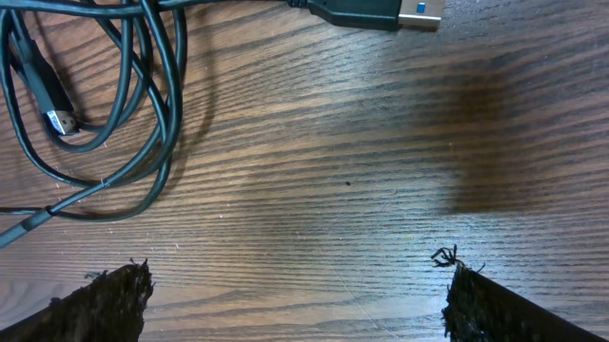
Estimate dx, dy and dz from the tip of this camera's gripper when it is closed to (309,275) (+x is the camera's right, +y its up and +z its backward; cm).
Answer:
(0.4, -1.7, -5.6)

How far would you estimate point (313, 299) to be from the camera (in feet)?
0.508

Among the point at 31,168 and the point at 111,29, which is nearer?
the point at 111,29

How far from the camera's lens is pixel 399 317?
140 mm

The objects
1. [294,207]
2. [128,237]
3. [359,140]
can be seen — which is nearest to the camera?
[359,140]

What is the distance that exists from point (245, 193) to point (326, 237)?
0.043 meters

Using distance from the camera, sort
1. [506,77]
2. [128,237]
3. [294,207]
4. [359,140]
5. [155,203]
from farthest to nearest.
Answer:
[128,237]
[155,203]
[294,207]
[359,140]
[506,77]

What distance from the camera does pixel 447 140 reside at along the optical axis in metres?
0.108

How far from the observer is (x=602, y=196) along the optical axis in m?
0.097

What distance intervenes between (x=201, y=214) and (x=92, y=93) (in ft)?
0.282

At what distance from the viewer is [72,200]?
7.21 inches

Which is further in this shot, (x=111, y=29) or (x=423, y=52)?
(x=111, y=29)

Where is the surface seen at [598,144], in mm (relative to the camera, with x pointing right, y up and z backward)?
(90, 8, -93)

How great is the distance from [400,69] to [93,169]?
0.179 metres

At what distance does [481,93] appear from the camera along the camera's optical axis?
0.325 feet

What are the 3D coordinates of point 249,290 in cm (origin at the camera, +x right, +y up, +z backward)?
(-2.9, -6.6, -16.9)

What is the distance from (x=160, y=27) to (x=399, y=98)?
90mm

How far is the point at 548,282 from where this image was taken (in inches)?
4.38

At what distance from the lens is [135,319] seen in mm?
88

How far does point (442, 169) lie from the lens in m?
0.111

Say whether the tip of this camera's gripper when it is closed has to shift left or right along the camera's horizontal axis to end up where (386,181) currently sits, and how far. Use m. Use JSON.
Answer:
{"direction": "right", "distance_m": 0.033}

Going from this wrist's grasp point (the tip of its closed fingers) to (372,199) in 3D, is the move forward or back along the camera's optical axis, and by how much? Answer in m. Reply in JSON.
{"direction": "forward", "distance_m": 0.030}

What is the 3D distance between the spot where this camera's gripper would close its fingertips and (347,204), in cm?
4.5

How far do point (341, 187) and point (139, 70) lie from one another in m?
0.102

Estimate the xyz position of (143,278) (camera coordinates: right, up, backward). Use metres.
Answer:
(-0.047, -0.033, -0.092)

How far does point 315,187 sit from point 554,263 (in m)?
0.091

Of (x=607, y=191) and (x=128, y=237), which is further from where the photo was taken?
(x=128, y=237)
